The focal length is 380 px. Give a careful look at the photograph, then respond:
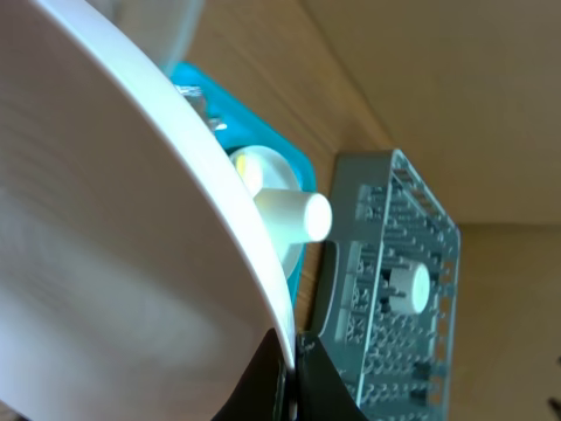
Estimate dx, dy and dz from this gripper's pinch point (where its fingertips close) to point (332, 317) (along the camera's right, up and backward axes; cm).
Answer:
(7.6, -12.6, -47.2)

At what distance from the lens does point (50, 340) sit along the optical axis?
0.15m

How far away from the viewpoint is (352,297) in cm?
56.5

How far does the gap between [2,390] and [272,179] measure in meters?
0.39

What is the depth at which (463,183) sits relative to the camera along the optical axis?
3.190 feet

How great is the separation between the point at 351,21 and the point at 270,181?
11.65 inches

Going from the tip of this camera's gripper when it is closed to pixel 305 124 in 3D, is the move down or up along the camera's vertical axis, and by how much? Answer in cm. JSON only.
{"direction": "up", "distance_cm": 16.6}

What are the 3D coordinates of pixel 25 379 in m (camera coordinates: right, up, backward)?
(-0.103, -0.068, -0.155)

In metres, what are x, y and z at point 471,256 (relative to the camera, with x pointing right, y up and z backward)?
(0.601, -0.145, -1.173)

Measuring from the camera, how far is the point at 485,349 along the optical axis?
1.07 metres

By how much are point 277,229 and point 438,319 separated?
65.8 cm

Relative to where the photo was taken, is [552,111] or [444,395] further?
[444,395]

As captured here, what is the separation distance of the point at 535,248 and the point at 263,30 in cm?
102.1

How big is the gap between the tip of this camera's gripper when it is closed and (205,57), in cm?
39.9

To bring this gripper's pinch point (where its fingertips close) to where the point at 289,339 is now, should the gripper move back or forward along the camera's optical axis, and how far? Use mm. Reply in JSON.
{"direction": "back", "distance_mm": 19}

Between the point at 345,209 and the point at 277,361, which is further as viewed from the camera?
the point at 345,209

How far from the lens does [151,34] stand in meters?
0.37

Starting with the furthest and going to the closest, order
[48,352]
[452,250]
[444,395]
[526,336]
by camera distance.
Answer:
1. [526,336]
2. [452,250]
3. [444,395]
4. [48,352]

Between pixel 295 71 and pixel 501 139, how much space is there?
487 millimetres

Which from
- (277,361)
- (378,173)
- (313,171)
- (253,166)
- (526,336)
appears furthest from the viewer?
(526,336)

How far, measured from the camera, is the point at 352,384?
1.698 ft

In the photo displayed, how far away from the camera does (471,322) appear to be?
43.75 inches

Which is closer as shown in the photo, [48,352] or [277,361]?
[277,361]

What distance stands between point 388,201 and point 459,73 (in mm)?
262

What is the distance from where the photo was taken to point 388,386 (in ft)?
2.60

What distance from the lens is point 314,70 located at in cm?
60.6

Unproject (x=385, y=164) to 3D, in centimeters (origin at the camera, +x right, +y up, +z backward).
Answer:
(16.9, 7.4, -61.0)
